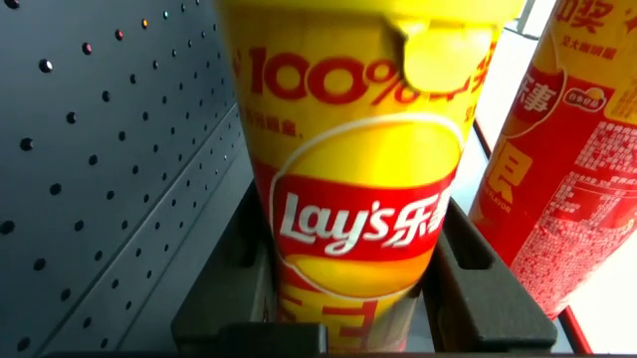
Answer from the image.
Prompt: Of the two, the spot at pixel (x=207, y=239) and the spot at pixel (x=576, y=106), which one is farther back?
(A) the spot at pixel (x=576, y=106)
(B) the spot at pixel (x=207, y=239)
Response: B

Prompt: The spot at pixel (x=115, y=291) or the spot at pixel (x=202, y=161): which one is farther away from the camera?
(A) the spot at pixel (x=115, y=291)
(B) the spot at pixel (x=202, y=161)
Response: B

Prompt: what is distance of the spot at pixel (x=5, y=212) to the camera
(A) 28.9 centimeters
(B) 14.4 centimeters
Response: B

Prompt: The spot at pixel (x=33, y=98) is how far from the camera?
(A) 25.5 centimeters
(B) 42.7 centimeters
(C) 15.2 centimeters
Response: C

Prompt: What depth would a depth sensor at the camera report for the spot at pixel (x=51, y=141)?
(A) 7.5 centimeters
(B) 24.0 centimeters
(C) 16.3 centimeters
(D) 11.0 centimeters
Response: C

Prompt: Could you tell me how far apart the spot at pixel (x=202, y=161) and the spot at pixel (x=207, y=239) really are?
(A) 4.1 centimeters
(B) 2.0 centimeters
(C) 8.2 centimeters
Response: C

